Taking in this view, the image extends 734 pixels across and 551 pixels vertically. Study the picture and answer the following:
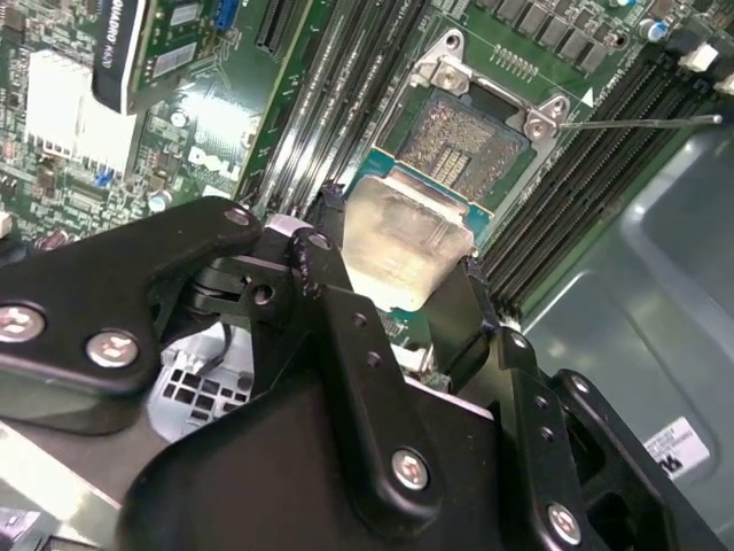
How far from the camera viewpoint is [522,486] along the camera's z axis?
7.0cm

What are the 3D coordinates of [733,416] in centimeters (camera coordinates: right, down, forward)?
(12.2, 4.7, 14.9)

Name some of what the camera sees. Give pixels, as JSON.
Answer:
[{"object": "thin wire rod", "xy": [648, 123]}]

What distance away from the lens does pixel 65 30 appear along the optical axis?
0.611 ft

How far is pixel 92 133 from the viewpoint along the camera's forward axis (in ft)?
0.666

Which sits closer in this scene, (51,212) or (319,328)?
(319,328)

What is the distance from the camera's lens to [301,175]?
218 mm

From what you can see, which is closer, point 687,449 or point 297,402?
point 297,402

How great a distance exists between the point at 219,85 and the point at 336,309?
154 mm

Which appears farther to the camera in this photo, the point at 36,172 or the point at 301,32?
the point at 36,172

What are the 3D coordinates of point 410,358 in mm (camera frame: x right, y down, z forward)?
(28, 53, 281)

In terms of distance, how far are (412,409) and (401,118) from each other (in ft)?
0.521

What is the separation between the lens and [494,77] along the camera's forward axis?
194 millimetres

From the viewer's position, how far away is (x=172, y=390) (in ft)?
0.961

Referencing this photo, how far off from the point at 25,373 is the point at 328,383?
4.1 centimetres

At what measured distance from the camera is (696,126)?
202 millimetres

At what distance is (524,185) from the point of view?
21.9 centimetres

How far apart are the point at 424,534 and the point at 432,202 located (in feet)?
0.318
